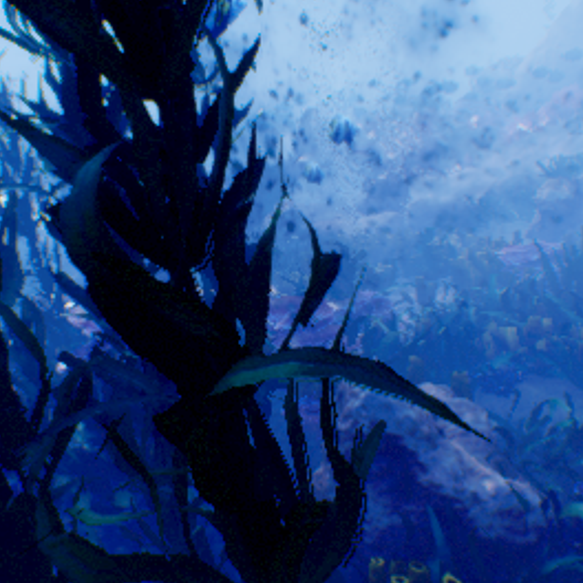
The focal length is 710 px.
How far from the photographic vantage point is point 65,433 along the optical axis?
287cm

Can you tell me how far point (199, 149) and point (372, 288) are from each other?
10669 mm

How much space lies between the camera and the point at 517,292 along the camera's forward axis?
9974 mm

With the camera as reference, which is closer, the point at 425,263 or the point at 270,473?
the point at 270,473

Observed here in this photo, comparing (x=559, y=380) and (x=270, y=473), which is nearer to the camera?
(x=270, y=473)

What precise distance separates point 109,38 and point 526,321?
321 inches

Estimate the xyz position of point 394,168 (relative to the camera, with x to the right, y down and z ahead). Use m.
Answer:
(4.28, -5.26, 29.99)

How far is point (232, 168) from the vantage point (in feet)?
120

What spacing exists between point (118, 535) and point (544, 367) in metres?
5.66

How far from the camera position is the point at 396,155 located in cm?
3135

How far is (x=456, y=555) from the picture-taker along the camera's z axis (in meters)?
5.27

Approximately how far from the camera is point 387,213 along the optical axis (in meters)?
17.4

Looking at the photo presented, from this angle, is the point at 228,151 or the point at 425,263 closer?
the point at 228,151

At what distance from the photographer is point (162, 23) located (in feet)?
6.13

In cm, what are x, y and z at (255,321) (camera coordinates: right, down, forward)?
(-11, 8, 206)

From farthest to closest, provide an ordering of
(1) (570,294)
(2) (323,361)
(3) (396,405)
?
(1) (570,294) → (3) (396,405) → (2) (323,361)

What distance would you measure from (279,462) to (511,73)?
31.9m

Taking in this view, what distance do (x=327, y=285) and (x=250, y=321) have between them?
43 centimetres

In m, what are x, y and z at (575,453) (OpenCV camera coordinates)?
(2.66, 1.52, 6.84)

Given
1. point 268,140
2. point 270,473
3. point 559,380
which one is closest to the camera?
point 270,473

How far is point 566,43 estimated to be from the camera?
2776cm

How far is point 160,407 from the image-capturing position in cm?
408

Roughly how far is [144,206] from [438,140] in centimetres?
2877
